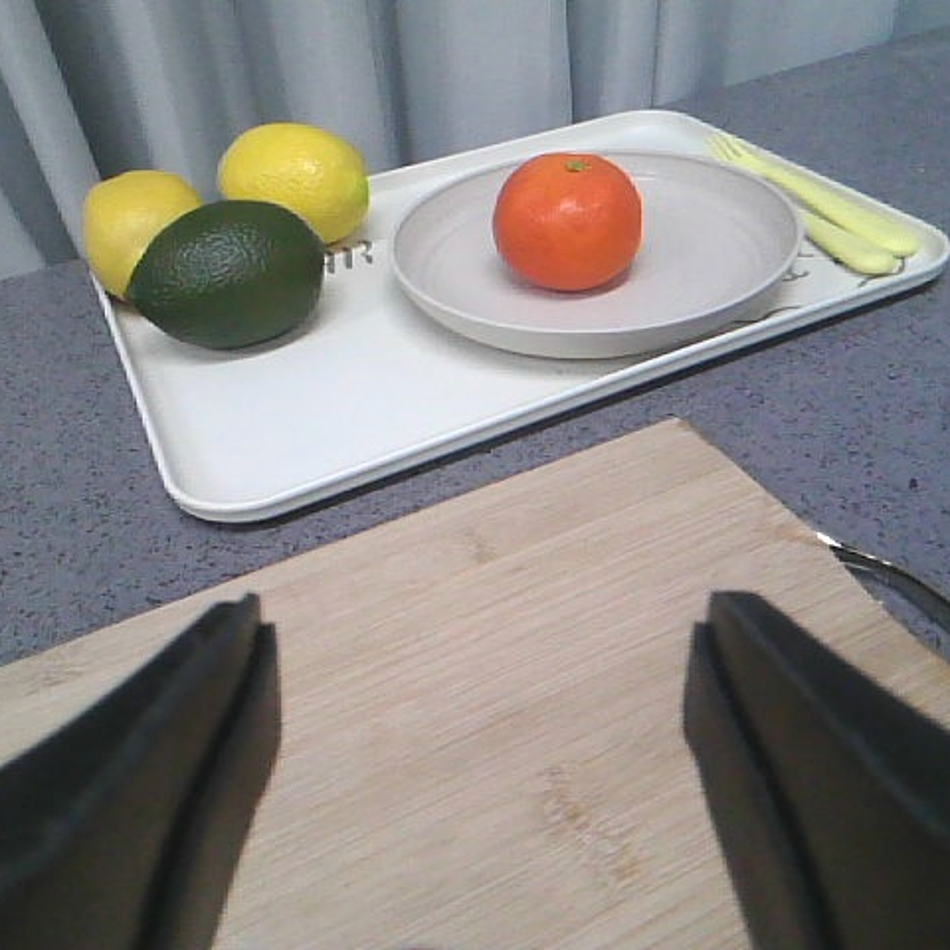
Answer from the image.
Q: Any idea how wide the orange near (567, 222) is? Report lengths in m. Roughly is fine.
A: Somewhere near 0.07 meters.
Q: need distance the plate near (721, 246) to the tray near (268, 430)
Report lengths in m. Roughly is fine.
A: That's roughly 0.26 meters.
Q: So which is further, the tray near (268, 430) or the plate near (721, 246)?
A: I'd go with the plate.
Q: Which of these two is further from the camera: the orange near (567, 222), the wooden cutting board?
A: The orange lies farther out.
